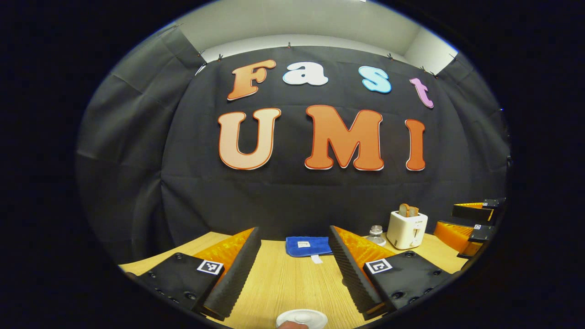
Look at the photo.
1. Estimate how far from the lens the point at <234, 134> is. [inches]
25.5 inches.
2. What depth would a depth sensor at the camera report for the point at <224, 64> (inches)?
26.3 inches.
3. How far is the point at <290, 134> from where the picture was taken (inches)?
24.4 inches.
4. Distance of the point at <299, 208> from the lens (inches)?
24.0 inches.
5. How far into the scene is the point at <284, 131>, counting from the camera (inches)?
24.6 inches.
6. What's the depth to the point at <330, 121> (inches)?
23.4 inches.
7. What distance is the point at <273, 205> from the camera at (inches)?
24.3 inches.
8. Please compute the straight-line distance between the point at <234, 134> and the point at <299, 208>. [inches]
19.3 inches.
